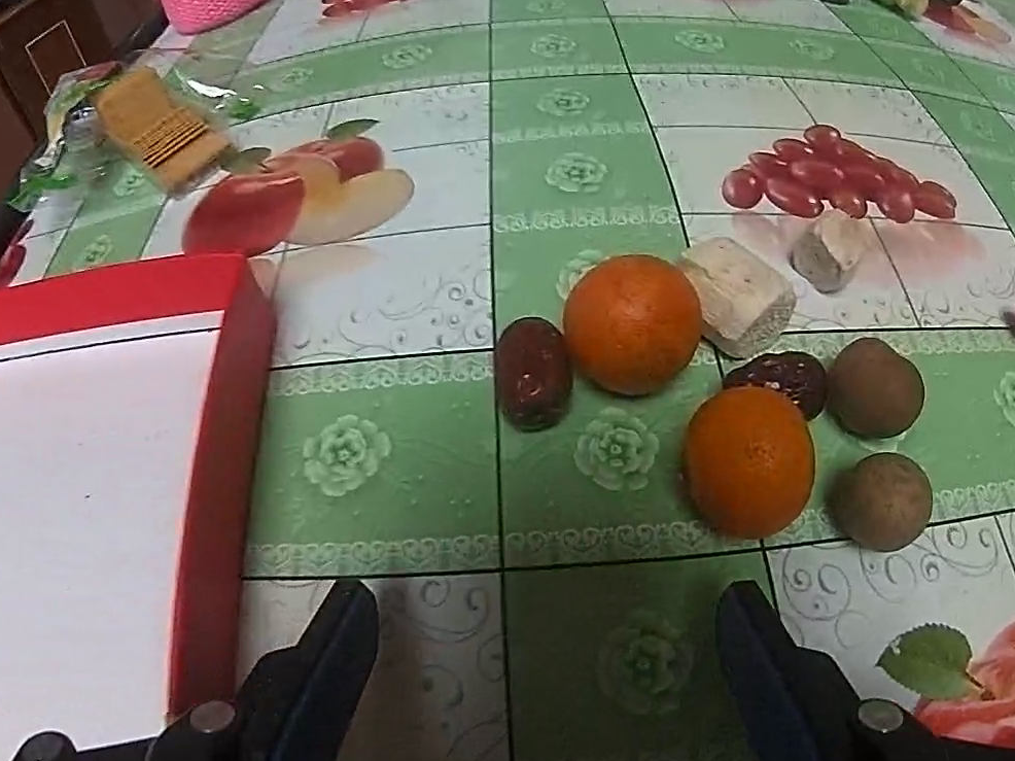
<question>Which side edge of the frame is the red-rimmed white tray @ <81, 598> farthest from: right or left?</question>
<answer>Right.</answer>
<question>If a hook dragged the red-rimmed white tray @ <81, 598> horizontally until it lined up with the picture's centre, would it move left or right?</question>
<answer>Right.</answer>
